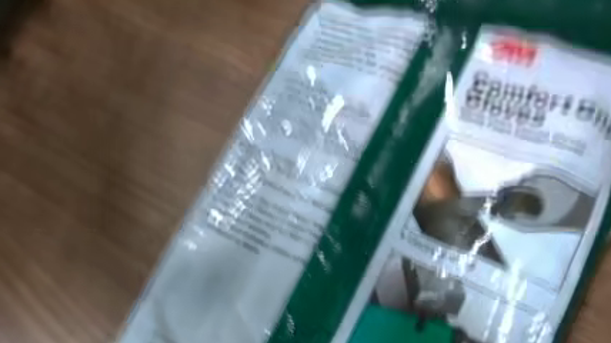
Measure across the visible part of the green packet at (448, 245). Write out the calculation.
Physical size ≈ 13.2 cm
Opposite edges: (226, 147), (579, 303)
Size in the image = sqrt((579 - 226)^2 + (303 - 147)^2) = 386 px
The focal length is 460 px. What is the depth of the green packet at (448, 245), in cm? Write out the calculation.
Distance from the camera = focal length * physical size / size in the image = 460 * 13.2 / 386 = 15.7 cm
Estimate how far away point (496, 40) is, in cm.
17.7
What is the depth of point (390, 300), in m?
0.152
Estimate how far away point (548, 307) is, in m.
0.141
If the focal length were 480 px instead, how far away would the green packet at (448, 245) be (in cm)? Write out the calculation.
Distance from the camera = focal length * physical size / size in the image = 480 * 13.2 / 386 = 16.4 cm
